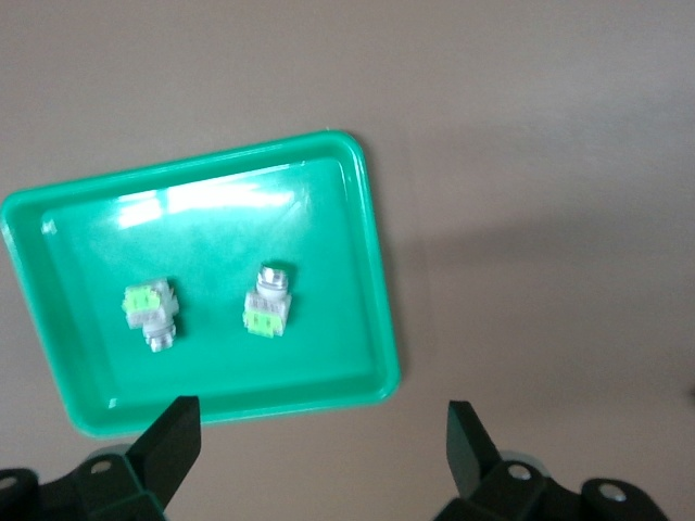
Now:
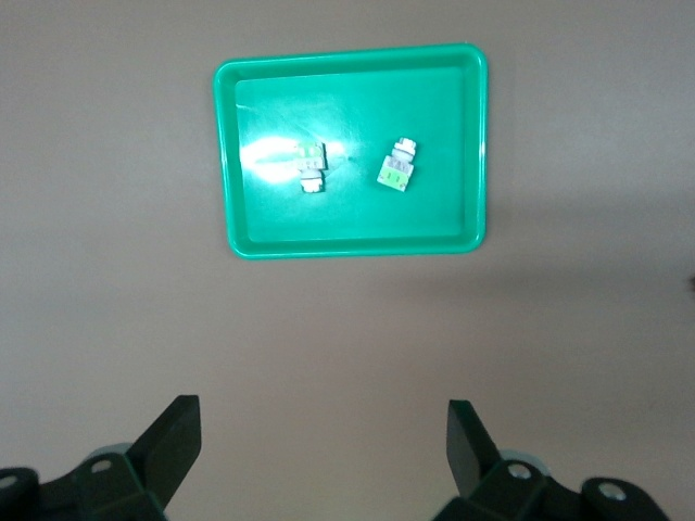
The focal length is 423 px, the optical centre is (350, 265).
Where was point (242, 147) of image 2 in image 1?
[66, 295]
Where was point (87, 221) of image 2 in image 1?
out of view
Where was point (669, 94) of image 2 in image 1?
[623, 159]
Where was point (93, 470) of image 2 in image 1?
on the gripper
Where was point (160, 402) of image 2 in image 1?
out of view
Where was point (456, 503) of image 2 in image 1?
on the gripper
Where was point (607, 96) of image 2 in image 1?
[540, 170]
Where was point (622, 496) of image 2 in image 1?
on the gripper
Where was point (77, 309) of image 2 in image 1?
out of view
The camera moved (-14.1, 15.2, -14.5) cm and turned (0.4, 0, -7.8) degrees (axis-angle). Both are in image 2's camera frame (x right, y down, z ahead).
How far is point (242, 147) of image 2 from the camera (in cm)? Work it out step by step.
Match in image 1: (66, 295)
Lens distortion: small
With the camera's turn undone = (66, 295) rotated by (-0.4, 0, 7.8) degrees = (64, 259)
Parallax in x = 64 - 242 = -178 px
Pixels from centre = 64 - 350 = -286 px
Depth = (focal length * move right - pixels from centre * move ahead) / parallax = (423 * (-14.1) - (-286) * (-14.5)) / (-178) = (-5964.3 - 4147) / (-178) = -10111.3 / (-178) = 56.8 cm
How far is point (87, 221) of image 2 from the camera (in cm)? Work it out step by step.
Match in image 1: out of view, so can't triangulate
Estimated depth ≈ 59.5 cm
